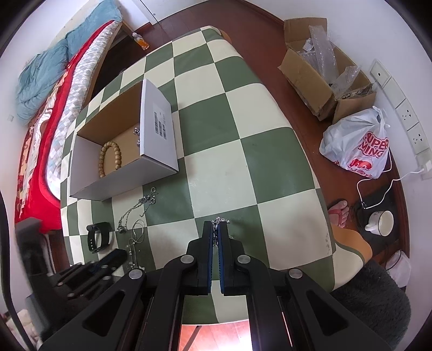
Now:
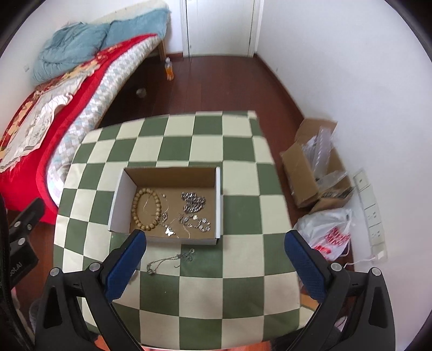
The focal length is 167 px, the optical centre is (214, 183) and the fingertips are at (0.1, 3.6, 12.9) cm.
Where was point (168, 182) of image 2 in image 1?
[118, 125]
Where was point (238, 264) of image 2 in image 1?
[212, 191]
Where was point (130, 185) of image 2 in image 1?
[92, 147]
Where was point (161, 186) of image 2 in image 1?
[118, 133]
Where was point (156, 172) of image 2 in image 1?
[101, 119]
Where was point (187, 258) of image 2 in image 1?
[150, 201]
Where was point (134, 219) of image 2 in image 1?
[100, 176]
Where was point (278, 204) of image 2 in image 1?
[254, 94]
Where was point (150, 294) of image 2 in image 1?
[128, 256]
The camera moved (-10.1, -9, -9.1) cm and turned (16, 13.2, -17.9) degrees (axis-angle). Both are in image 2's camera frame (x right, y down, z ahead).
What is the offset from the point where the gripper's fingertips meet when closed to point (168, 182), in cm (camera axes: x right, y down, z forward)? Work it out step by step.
In image 1: (118, 125)
Lens distortion: too large to triangulate
Depth by eye ≈ 32.2 cm
Right of the camera ≈ -9.3 cm
Down from the camera ≈ -0.2 cm
Offset = (right, down, depth) - fingertips = (-9.3, -0.2, 32.2) - (0.1, 3.6, 12.9) = (-9.4, -3.8, 19.3) cm
Between the fingers? no
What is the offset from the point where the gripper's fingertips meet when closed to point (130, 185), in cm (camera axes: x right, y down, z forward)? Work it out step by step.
In image 1: (92, 147)
Lens distortion: too large to triangulate
Depth by eye ≈ 30.8 cm
Right of the camera ≈ -17.0 cm
Down from the camera ≈ 0.4 cm
Offset = (right, down, depth) - fingertips = (-17.0, 0.4, 30.8) - (0.1, 3.6, 12.9) = (-17.1, -3.2, 17.9) cm
Between the fingers? no
